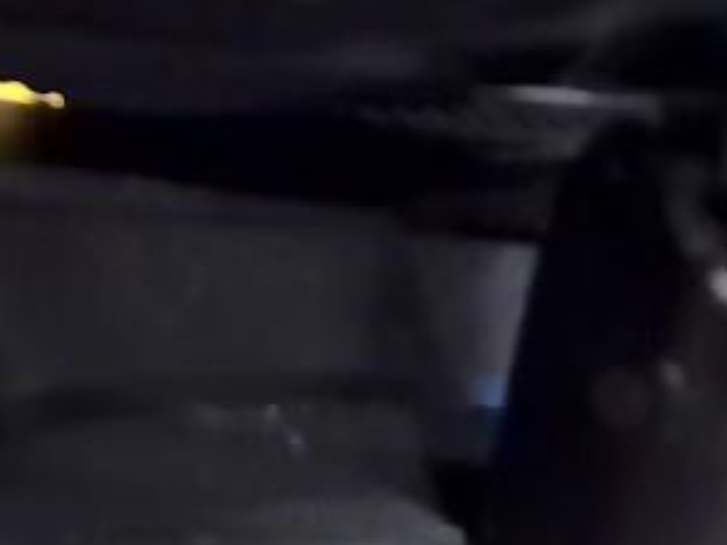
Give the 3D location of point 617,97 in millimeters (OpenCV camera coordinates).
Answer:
(19, -13, 57)

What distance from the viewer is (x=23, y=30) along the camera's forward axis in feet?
0.186

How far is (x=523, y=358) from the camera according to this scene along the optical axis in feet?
0.243

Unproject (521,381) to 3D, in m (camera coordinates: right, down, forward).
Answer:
(0.016, 0.011, 0.074)

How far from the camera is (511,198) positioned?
0.086m

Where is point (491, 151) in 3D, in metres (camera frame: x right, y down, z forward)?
(0.013, -0.012, 0.078)

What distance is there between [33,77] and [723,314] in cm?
5.5

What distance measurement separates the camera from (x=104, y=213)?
0.086 metres

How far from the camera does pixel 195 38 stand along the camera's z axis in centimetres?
5.4

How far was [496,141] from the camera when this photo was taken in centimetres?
7.6

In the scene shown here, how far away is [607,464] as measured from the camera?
0.062m

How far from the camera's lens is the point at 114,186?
0.278 feet

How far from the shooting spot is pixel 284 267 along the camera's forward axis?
8.9 cm

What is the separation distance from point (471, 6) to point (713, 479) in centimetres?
3.8

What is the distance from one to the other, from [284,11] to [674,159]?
1.20 inches
